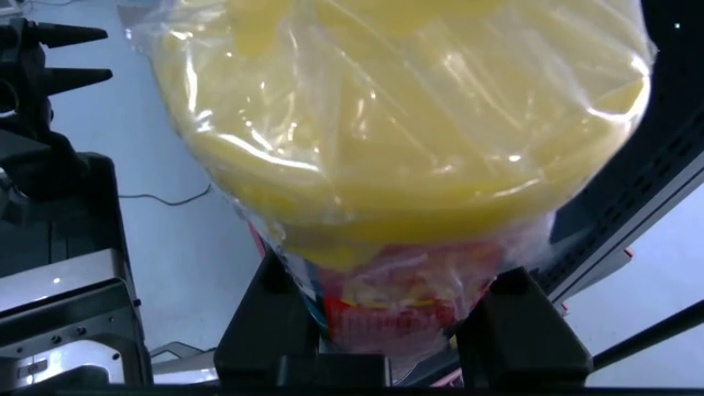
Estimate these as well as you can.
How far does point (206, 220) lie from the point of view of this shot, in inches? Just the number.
52.7
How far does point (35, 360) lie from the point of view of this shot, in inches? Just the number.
16.0
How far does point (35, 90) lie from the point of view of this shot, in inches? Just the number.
16.2
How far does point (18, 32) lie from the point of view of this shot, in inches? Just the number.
16.5
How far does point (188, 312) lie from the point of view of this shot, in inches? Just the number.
45.0
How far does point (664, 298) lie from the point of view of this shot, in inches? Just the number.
46.2
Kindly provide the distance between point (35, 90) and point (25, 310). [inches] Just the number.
10.4
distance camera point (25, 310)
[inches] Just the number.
17.0
